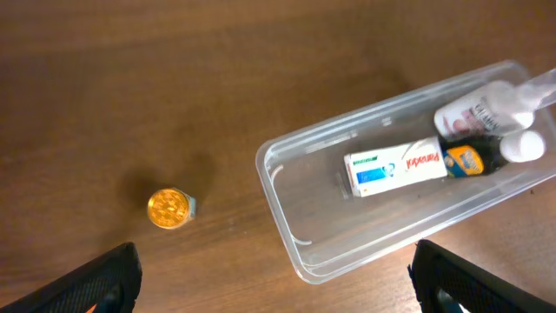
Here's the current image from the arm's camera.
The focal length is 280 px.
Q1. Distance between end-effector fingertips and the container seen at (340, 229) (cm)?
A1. 27.4 cm.

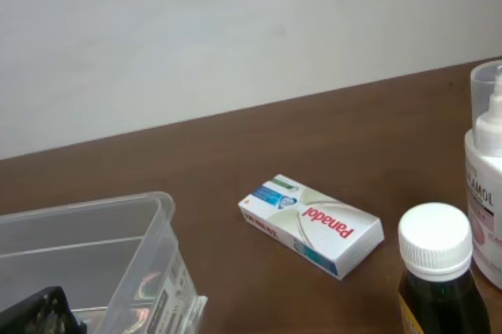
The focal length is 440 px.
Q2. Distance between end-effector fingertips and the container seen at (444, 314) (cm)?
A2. 12.7 cm.

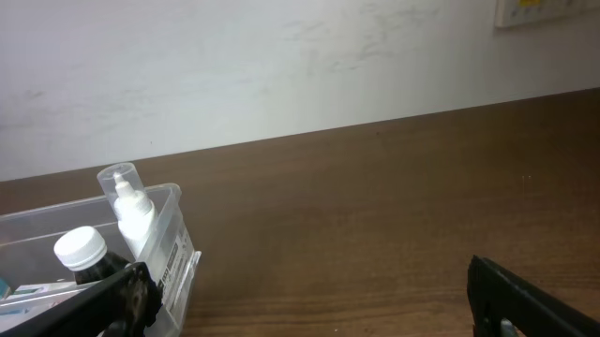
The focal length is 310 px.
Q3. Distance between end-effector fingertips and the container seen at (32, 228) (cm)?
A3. 37.3 cm.

